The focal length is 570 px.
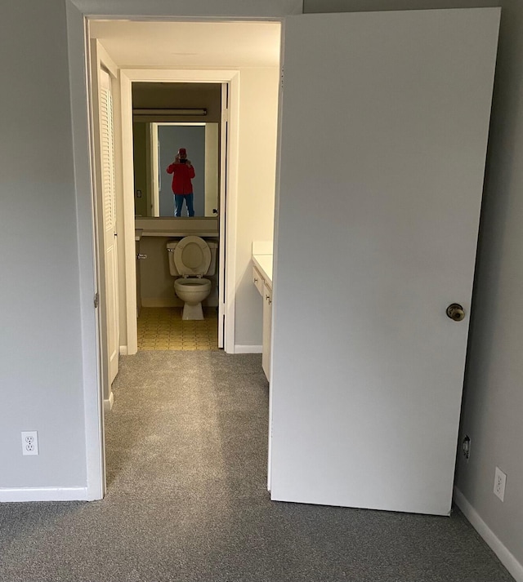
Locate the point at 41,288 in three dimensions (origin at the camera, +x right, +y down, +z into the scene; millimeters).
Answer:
(-912, -10, 2344)

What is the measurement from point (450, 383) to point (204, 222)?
4.03m

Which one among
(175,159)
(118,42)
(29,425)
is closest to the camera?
(29,425)

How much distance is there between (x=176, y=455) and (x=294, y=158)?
1.65 meters

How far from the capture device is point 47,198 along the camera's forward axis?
2275mm

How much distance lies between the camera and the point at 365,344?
2.35 metres

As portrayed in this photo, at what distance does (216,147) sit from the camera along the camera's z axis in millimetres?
5863

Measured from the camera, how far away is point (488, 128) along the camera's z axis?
84.2 inches

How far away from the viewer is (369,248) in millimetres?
2268

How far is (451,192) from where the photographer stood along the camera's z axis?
86.2 inches

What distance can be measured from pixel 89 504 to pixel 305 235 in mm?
1509

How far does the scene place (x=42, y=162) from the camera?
7.39 feet

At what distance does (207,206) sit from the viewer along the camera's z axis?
5961mm

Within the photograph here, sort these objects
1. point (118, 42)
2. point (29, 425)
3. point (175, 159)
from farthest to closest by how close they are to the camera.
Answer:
point (175, 159)
point (118, 42)
point (29, 425)

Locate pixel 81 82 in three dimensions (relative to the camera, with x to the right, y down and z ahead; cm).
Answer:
(-70, -81, 219)

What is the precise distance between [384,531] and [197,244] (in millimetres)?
3959

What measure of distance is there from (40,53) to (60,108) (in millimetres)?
210

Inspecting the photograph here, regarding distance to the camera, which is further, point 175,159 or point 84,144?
point 175,159

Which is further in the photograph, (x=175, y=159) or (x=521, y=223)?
(x=175, y=159)

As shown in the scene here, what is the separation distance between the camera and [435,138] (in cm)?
216

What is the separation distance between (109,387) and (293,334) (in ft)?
5.31

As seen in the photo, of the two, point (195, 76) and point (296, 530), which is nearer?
point (296, 530)

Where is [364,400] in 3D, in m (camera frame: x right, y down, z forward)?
(0.44, 0.46, 2.39)
